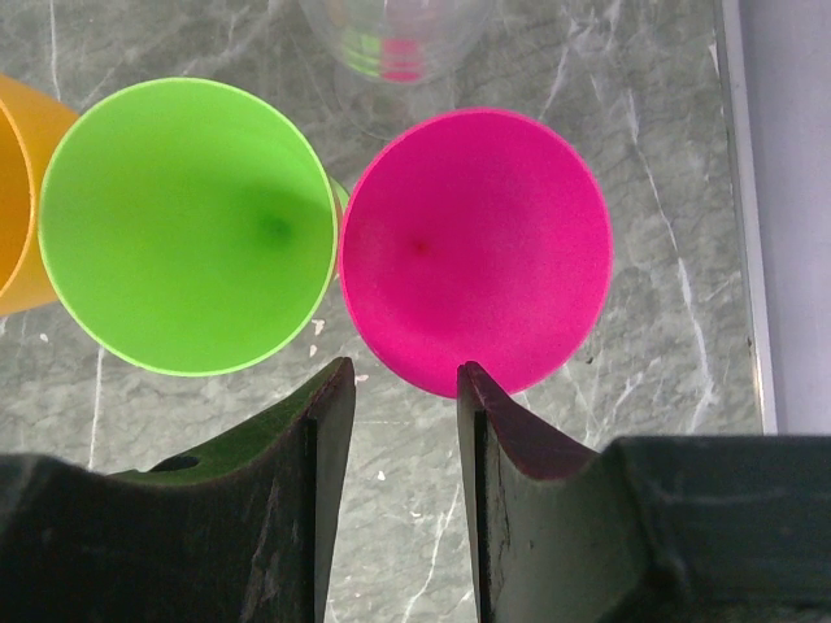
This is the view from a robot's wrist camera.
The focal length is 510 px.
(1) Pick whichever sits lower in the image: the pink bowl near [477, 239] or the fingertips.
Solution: the fingertips
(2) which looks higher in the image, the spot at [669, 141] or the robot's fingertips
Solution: the spot at [669, 141]
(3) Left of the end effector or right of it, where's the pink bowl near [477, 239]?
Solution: right
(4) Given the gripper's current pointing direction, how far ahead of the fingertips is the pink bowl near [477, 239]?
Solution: 5.2 centimetres
